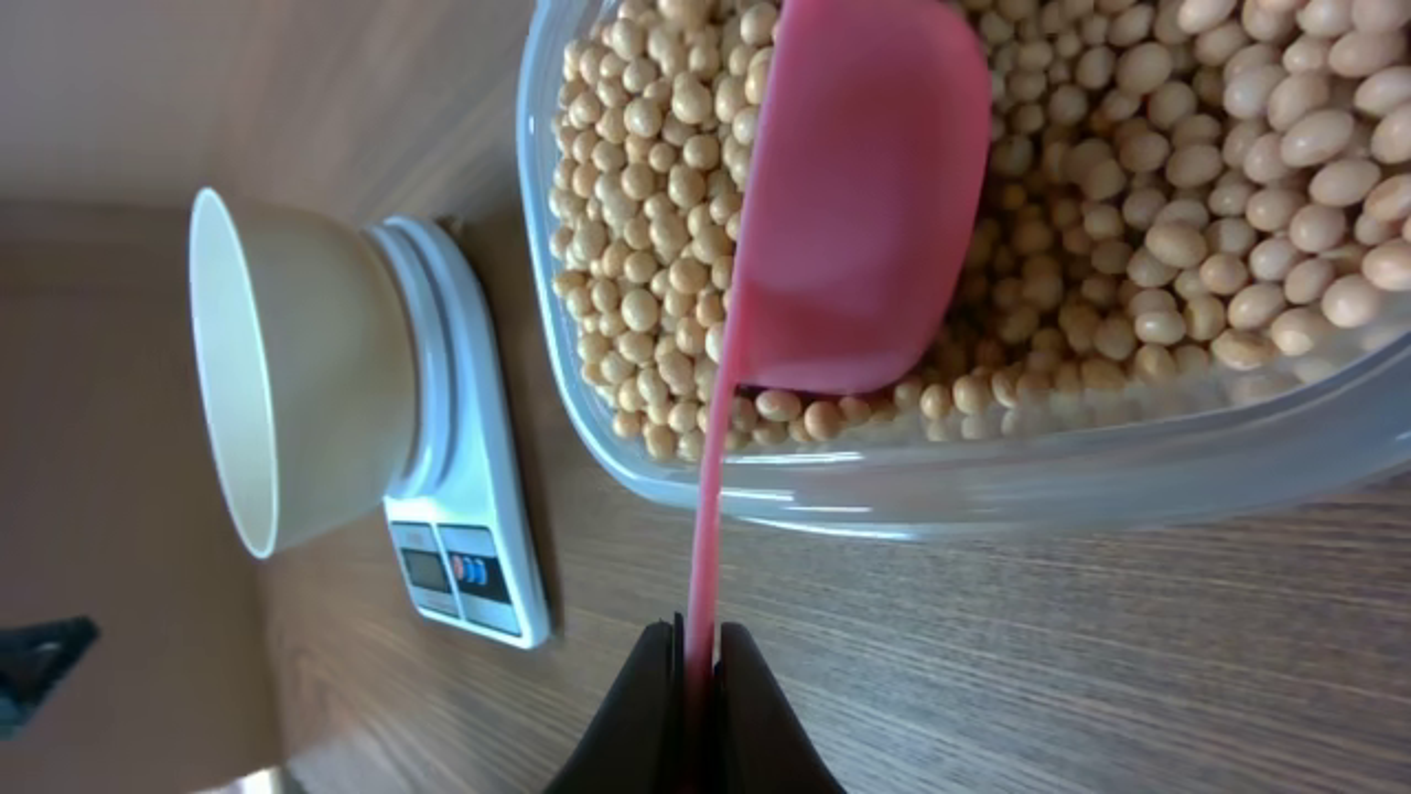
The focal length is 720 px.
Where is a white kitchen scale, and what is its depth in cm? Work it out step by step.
Pixel: (453, 503)
Edges: (399, 216), (480, 633)
Size in the image = √((480 - 399)² + (633 - 216)²) = 425 px
Physical size ≈ 21.4 cm
Depth = focal length · physical size / size in the image = 720 · 21.4 / 425 = 36.3 cm
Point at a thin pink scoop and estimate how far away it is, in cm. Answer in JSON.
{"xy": [874, 120], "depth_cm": 9.7}
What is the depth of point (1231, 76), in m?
0.092
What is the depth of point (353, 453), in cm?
29.5
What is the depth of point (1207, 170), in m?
0.095
